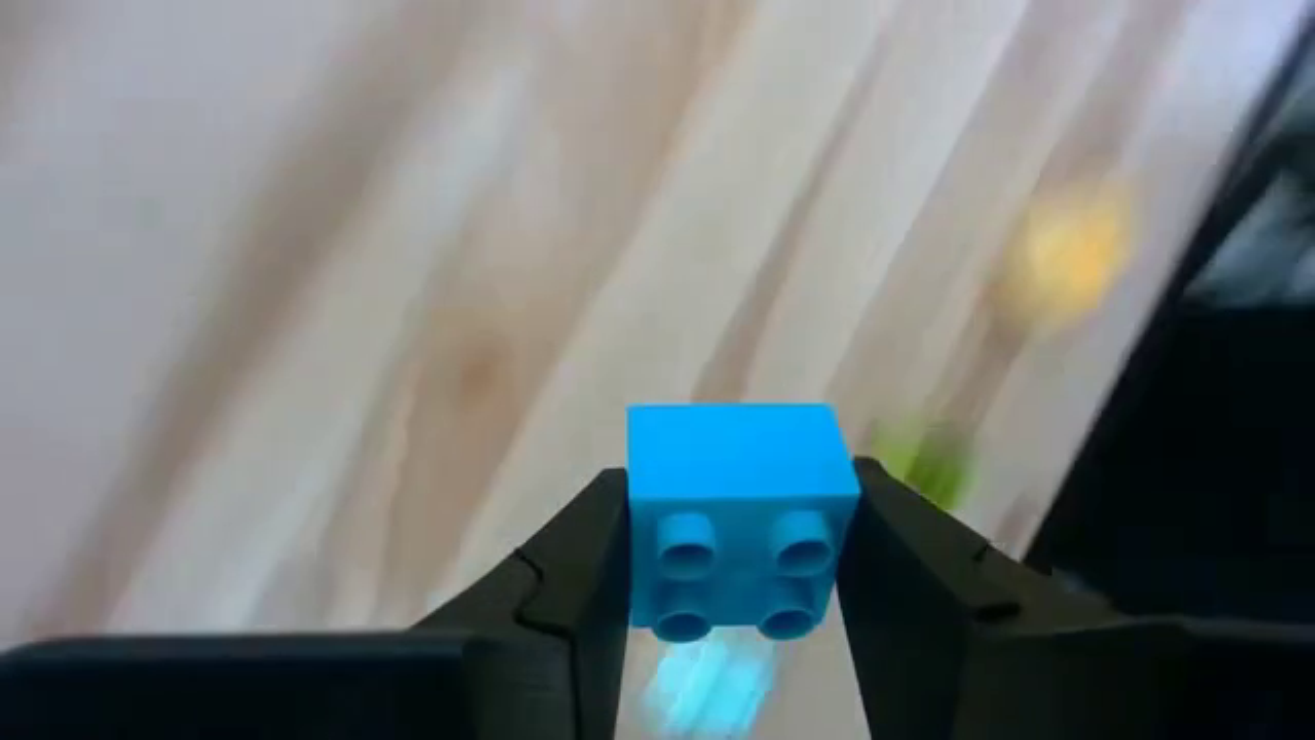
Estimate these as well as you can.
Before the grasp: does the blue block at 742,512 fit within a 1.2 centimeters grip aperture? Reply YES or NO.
NO
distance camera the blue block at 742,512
87 millimeters
